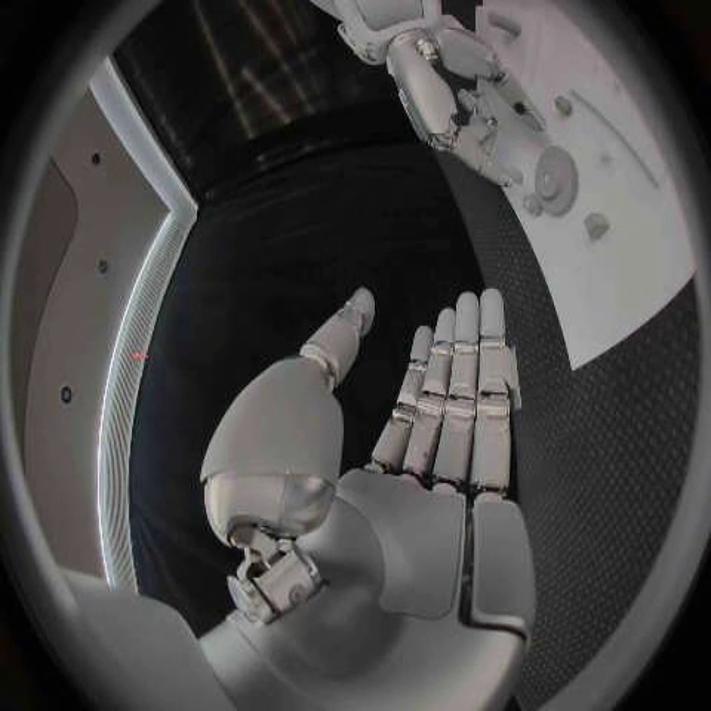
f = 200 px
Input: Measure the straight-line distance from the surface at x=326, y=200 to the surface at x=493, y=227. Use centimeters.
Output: approx. 85.4 cm
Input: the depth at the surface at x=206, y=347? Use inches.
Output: approx. 28.6 in
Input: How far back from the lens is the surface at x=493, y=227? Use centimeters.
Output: approx. 27.9 cm
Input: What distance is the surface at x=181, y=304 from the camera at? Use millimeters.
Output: approx. 840 mm
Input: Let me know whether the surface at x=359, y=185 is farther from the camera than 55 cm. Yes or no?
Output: yes
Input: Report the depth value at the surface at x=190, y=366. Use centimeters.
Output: approx. 70.9 cm
